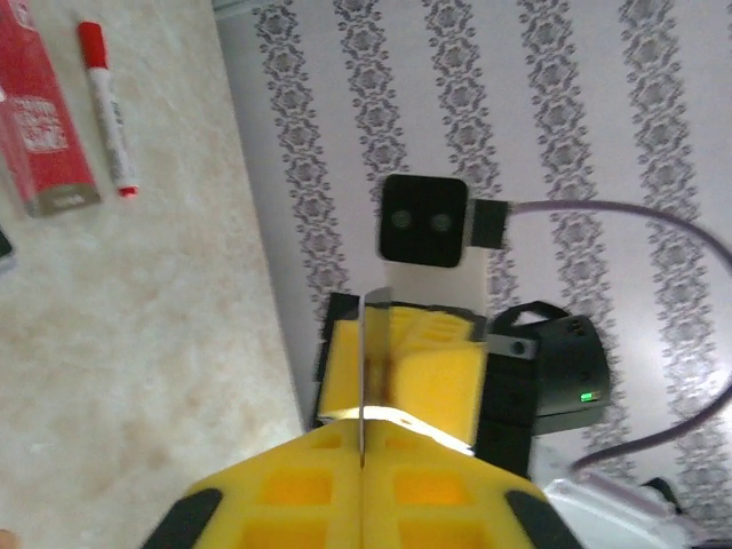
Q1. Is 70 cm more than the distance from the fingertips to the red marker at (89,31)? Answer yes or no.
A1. Yes

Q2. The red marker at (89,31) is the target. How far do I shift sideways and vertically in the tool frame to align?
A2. Left: 22.5 cm; up: 9.4 cm

